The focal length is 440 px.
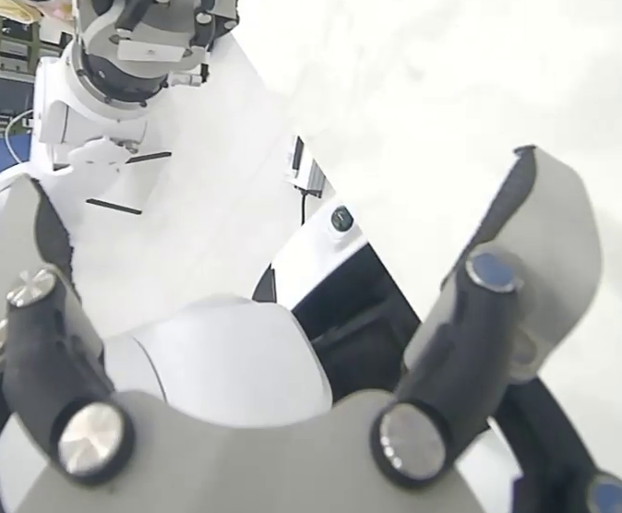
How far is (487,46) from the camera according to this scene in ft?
0.88

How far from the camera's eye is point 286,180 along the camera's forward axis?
1.47m

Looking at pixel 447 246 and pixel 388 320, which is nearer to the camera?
pixel 447 246

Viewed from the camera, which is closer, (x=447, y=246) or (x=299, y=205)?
(x=447, y=246)

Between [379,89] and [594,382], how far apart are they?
231 mm

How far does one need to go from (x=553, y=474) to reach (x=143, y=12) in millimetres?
240

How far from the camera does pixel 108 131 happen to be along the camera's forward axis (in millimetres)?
321

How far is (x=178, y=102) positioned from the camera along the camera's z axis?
2016 millimetres

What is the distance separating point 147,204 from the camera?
2404 mm

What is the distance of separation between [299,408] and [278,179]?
3.637ft

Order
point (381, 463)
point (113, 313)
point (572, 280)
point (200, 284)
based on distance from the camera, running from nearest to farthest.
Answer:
1. point (381, 463)
2. point (572, 280)
3. point (200, 284)
4. point (113, 313)

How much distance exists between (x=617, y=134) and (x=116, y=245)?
3036 millimetres

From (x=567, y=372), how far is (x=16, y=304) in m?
0.28

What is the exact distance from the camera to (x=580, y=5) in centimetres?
22.9

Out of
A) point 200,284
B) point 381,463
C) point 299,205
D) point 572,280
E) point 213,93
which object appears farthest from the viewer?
point 200,284

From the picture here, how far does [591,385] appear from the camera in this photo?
26.1cm

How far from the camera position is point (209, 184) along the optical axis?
1.86 metres

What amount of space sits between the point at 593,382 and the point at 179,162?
205.4 centimetres

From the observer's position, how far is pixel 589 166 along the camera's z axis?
242 mm

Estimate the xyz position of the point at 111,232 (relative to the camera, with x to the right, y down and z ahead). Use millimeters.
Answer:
(-1434, -187, 2936)

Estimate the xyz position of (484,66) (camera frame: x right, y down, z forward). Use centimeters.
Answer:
(11.8, -12.8, 27.1)

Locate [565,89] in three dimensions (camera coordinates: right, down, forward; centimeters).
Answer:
(14.8, -9.9, 24.2)

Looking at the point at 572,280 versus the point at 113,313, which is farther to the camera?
the point at 113,313
